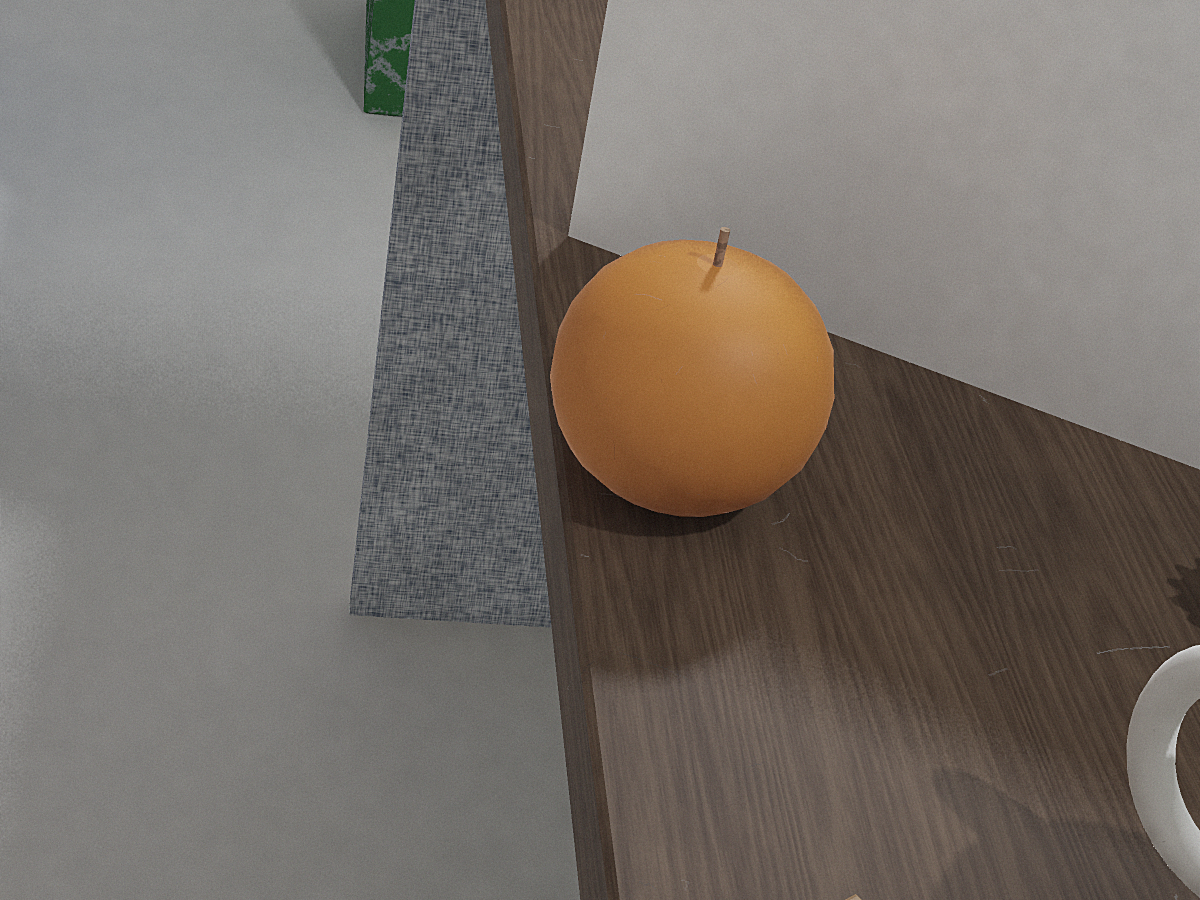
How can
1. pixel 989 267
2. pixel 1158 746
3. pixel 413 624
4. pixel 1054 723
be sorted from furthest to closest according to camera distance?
pixel 413 624 → pixel 989 267 → pixel 1054 723 → pixel 1158 746

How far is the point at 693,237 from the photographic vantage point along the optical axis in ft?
1.978

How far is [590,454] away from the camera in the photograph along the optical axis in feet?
1.583

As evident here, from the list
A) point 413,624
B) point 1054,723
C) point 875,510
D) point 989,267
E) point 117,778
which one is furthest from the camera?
point 413,624

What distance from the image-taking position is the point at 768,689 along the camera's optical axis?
0.454 m

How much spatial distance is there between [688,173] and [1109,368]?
0.465 feet

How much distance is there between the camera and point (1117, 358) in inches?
22.09

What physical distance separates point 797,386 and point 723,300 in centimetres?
2.8

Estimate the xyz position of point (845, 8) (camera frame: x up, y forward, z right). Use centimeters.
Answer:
(12.7, 54.5, 7.1)

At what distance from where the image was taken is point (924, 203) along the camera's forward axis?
564mm

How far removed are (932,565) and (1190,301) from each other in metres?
0.115

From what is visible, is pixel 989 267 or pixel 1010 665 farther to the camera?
pixel 989 267

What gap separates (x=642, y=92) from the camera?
1.923 ft

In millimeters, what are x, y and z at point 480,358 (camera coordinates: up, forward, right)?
(68, 1410, -89)

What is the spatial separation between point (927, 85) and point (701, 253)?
108 millimetres

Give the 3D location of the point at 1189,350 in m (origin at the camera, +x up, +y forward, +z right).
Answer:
(0.029, 0.550, 0.171)

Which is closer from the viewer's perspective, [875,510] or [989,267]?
[875,510]

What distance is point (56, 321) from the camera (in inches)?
71.80

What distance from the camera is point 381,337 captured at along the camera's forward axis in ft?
4.565

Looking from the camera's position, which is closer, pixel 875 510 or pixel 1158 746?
pixel 1158 746

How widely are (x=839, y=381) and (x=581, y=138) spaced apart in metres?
0.163

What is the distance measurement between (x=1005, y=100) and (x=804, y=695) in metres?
0.191

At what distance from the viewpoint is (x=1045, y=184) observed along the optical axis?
1.788ft
